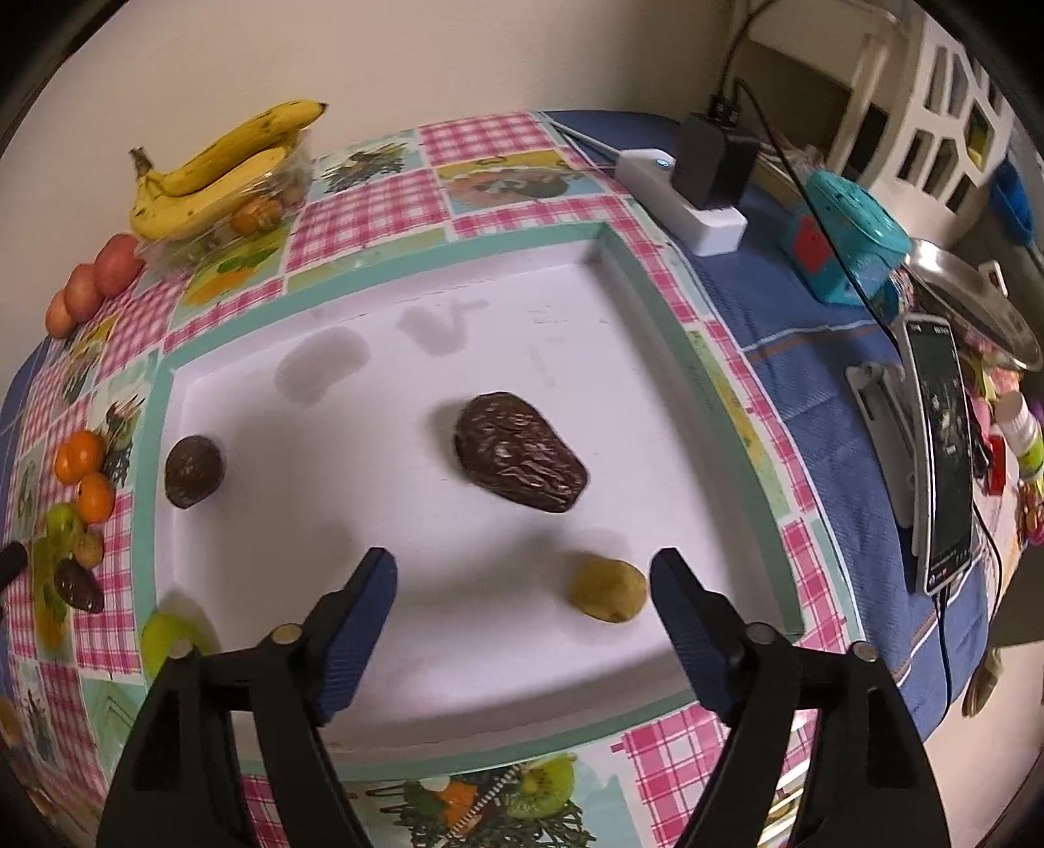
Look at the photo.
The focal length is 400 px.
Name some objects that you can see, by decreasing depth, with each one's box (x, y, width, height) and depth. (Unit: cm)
white power strip: [615, 149, 132, 107], 23.8 cm
white tray: [155, 241, 627, 536], 18.2 cm
black power adapter: [671, 114, 89, 95], 17.7 cm
dark brown avocado: [164, 435, 61, 74], 14.6 cm
brown wrinkled eggplant: [453, 392, 136, 121], 14.2 cm
yellow round potato: [569, 556, 79, 68], 13.3 cm

